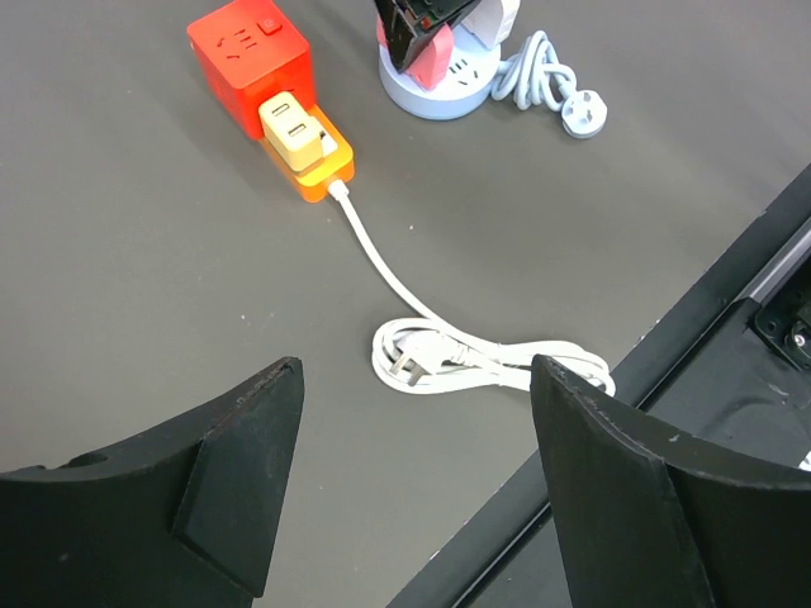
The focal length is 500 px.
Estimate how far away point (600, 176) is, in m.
0.426
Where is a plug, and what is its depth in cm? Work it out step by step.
Pixel: (584, 110)
Opposite edges: (584, 91), (584, 138)
Apparent size = 138 - 91 = 47 px
Actual size ≈ 3.8 cm
Distance from the camera = focal length · actual size / apparent size = 500 · 3.8 / 47 = 40.4 cm
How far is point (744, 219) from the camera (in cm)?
43.1
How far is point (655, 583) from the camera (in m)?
0.072
